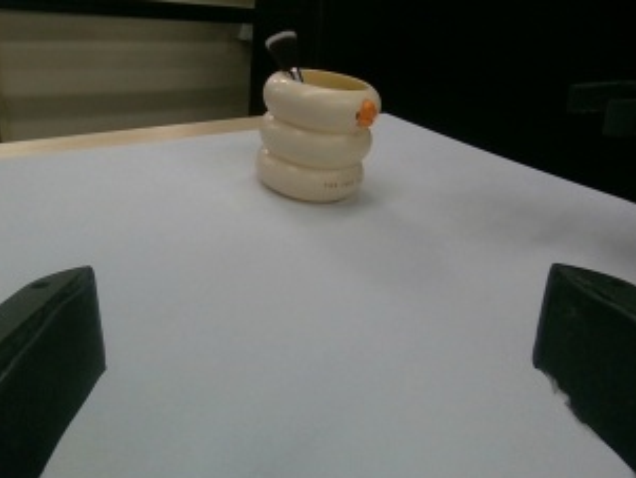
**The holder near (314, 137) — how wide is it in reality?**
9.5 centimetres

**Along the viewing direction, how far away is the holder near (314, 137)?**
37.2 centimetres

